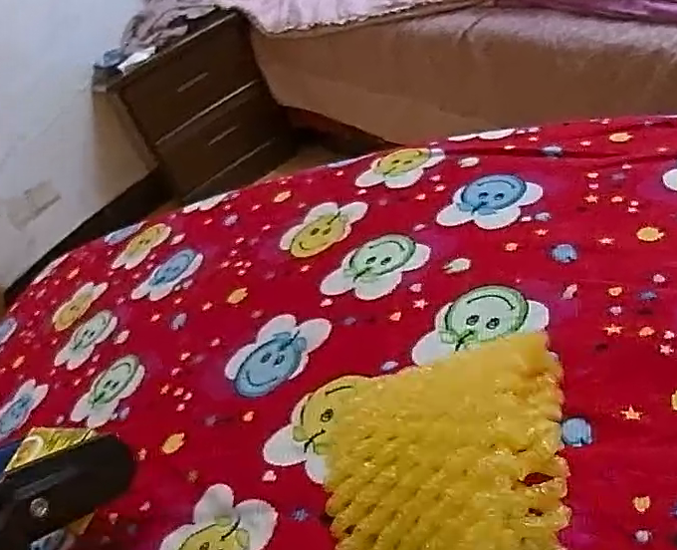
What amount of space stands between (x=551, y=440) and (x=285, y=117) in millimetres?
1833

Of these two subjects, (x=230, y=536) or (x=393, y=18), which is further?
(x=393, y=18)

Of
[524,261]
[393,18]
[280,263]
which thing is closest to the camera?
[524,261]

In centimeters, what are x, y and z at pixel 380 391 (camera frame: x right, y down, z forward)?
(1.0, 2.7, 14.5)

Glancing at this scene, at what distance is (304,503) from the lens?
0.156m

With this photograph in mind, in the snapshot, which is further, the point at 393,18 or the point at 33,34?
the point at 33,34

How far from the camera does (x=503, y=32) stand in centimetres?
89.5

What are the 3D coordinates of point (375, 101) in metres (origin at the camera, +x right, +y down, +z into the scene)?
(0.068, -0.389, 1.344)

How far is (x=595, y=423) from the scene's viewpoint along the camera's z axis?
13.8 centimetres

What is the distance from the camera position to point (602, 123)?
0.257 m

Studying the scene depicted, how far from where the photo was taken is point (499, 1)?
929 mm

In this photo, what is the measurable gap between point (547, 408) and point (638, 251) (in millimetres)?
89

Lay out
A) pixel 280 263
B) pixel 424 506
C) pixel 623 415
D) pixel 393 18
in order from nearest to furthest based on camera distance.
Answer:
pixel 424 506 < pixel 623 415 < pixel 280 263 < pixel 393 18

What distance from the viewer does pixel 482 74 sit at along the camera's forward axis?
0.979 meters

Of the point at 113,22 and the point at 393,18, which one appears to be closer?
the point at 393,18

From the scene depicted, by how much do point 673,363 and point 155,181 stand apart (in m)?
2.089

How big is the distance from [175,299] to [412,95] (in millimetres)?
1012

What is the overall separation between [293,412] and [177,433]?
0.155 feet

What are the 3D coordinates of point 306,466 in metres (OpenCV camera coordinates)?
(-0.010, 0.052, 0.166)

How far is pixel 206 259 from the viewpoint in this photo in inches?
11.71

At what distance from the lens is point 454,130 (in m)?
1.142

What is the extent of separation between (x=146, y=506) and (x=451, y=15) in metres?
1.014

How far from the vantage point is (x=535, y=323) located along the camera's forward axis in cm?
17.4
